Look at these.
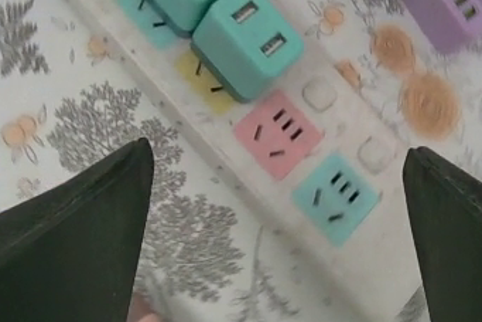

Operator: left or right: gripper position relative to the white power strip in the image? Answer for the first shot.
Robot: left
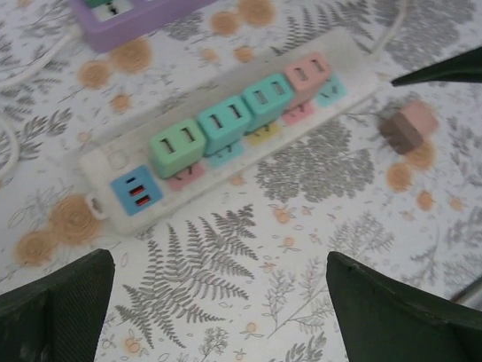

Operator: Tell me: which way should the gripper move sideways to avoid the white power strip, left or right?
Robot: left
